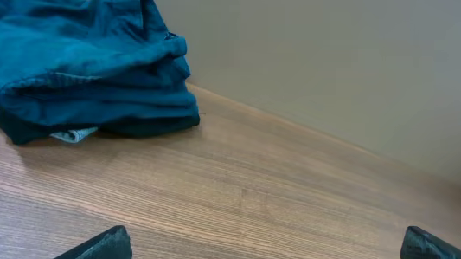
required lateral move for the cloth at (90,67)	left
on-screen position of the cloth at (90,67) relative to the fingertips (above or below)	above
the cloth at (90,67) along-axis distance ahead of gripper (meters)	0.216
